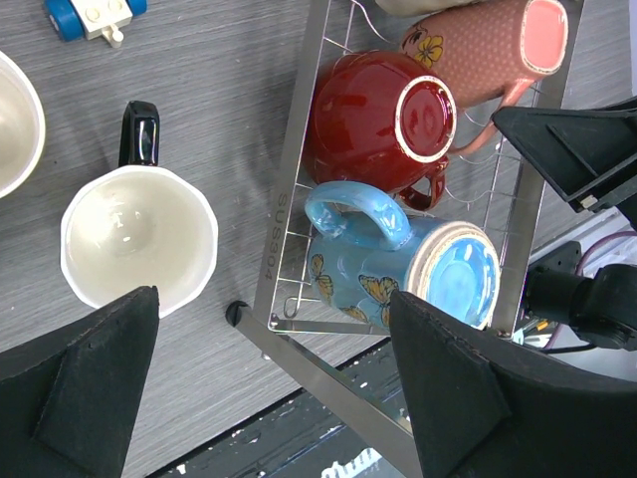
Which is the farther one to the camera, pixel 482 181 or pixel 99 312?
pixel 482 181

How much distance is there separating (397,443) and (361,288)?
10.7cm

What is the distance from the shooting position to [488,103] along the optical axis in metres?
0.506

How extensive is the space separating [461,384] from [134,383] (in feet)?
0.287

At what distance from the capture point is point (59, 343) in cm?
8.7

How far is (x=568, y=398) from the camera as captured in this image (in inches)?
2.35

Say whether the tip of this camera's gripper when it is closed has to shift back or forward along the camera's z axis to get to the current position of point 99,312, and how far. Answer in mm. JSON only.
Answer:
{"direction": "back", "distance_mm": 38}

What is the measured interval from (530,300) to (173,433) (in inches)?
17.60

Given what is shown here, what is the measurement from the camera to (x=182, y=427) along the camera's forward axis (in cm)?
36.5

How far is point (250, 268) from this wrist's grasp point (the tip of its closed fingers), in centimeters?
23.5

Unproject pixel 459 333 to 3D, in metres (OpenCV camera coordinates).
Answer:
(0.032, 0.022, 0.102)

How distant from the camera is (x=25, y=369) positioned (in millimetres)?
71

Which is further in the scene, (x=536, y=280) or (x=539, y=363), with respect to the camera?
(x=536, y=280)

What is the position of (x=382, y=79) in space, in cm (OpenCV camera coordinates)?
(4.1, -10.4, 28.5)

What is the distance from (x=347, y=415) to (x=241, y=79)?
269 mm

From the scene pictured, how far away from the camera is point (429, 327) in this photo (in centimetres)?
11.1

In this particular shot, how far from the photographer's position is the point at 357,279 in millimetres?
297

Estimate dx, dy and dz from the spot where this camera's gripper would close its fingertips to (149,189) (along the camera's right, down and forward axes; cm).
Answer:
(-8.6, -4.9, 10.3)

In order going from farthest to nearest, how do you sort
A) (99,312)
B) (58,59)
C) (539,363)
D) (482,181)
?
(482,181) > (58,59) > (99,312) > (539,363)

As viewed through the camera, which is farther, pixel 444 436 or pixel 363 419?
pixel 363 419

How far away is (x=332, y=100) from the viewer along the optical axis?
0.990 feet

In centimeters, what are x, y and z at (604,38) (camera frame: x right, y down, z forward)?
(38.0, -26.8, 60.8)

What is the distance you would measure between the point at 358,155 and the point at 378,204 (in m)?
0.052

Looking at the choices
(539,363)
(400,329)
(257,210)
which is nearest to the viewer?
(539,363)

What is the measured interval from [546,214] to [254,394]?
1.465 feet

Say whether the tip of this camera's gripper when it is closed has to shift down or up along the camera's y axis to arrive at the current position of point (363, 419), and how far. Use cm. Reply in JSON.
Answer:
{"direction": "down", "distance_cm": 7.6}

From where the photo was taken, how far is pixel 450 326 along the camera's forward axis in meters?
0.107
